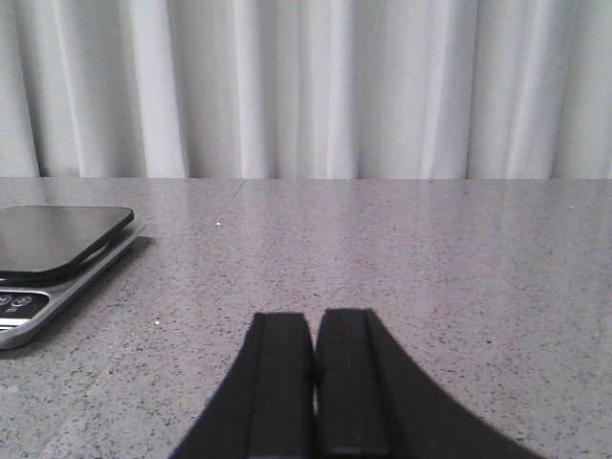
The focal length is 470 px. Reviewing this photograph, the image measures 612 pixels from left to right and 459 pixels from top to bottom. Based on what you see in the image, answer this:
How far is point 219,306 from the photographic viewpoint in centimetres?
35.5

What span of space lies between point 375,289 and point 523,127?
17.05 inches

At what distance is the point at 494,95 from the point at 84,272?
0.583 metres

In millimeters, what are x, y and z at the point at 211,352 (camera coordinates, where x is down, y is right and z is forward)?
(85, -58, 300)

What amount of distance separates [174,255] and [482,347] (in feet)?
0.912

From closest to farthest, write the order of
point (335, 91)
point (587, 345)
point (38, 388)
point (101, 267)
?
point (38, 388) < point (587, 345) < point (101, 267) < point (335, 91)

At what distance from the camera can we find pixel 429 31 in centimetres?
65.0

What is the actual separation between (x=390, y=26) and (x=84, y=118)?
0.465m

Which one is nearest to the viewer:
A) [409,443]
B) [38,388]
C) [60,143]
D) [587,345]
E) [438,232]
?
[409,443]

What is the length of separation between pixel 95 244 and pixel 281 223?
206mm

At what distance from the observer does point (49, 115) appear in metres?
0.737

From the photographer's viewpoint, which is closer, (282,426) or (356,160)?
(282,426)

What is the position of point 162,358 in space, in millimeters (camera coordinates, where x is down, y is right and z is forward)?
(87, -88, 295)

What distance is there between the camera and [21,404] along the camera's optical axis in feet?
0.846

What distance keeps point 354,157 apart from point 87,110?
40.4 centimetres

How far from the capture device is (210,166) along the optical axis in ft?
2.458

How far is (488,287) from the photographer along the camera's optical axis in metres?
0.382

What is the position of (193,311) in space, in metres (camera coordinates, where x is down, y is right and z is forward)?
(0.069, -0.081, 0.349)

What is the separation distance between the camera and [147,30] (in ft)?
2.178

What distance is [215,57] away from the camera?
0.695 m

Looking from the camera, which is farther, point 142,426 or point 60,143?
point 60,143

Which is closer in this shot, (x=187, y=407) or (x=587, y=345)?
(x=187, y=407)

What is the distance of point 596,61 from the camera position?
65.2 cm
